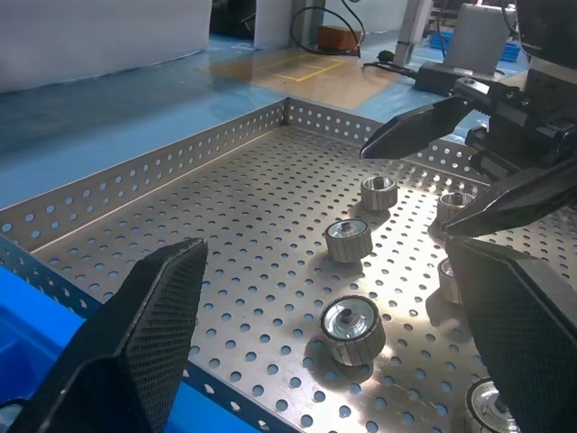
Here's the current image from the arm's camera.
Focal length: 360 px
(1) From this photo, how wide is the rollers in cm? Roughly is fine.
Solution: The span of the rollers from edge to edge is 3 centimetres.
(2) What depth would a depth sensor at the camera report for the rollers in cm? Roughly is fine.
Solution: The distance from the camera to the rollers is 26 centimetres.
